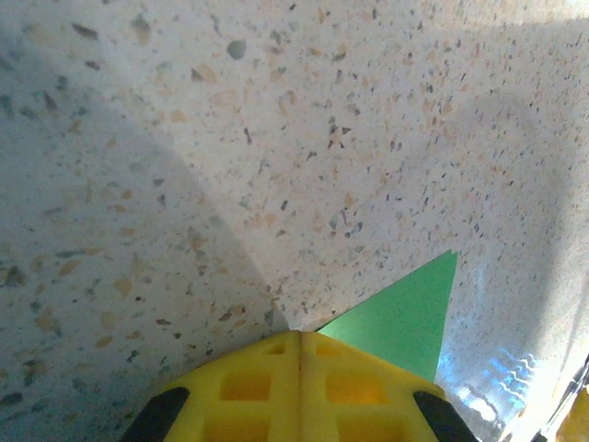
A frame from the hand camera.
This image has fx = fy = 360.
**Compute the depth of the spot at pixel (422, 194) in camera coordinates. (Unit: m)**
0.111 metres or so.

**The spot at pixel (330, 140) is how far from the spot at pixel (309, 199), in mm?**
It's about 14 millimetres.

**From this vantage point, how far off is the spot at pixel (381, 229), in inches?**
That's 4.0 inches.

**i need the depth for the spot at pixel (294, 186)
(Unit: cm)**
Close to 7.8 centimetres.

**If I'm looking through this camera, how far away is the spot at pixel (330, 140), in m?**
Looks like 0.080 metres.

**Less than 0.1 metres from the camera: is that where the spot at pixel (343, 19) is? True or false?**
True

